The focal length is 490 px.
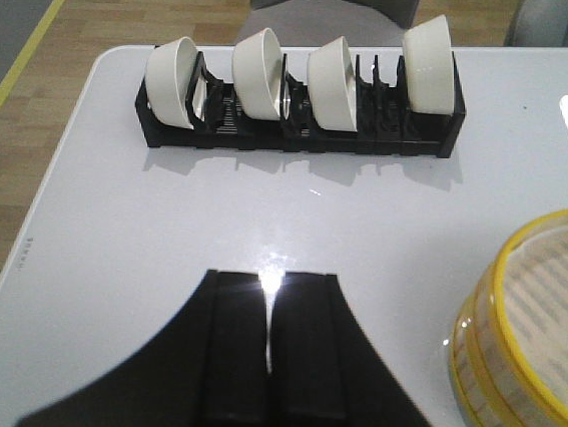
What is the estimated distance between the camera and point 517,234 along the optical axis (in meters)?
0.422

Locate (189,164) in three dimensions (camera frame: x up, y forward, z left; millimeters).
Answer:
(65, 650, 126)

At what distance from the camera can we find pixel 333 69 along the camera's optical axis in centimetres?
58.1

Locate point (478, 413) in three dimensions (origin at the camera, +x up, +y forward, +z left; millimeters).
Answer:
(-174, 444, -170)

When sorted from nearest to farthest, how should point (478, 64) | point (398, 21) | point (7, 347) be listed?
point (7, 347), point (478, 64), point (398, 21)

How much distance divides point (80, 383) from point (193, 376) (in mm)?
470

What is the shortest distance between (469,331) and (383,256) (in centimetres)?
14.5

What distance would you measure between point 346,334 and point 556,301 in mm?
400

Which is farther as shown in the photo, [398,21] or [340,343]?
[398,21]

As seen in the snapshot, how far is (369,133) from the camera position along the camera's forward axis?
0.645m

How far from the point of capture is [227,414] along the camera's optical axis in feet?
0.242

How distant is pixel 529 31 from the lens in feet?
2.651

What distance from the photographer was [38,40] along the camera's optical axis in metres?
2.175

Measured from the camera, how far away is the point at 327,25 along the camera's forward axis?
1292 millimetres

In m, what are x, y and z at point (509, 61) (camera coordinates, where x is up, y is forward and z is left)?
(0.232, 0.758, -0.344)

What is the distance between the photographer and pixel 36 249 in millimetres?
574

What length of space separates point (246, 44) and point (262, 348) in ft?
1.878

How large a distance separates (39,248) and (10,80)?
175.7cm

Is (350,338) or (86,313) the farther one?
(86,313)

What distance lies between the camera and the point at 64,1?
7.764 feet

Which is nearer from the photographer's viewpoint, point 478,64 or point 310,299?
point 310,299

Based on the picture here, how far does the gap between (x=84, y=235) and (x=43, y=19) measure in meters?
2.073

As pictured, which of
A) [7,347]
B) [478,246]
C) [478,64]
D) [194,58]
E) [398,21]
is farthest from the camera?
[398,21]
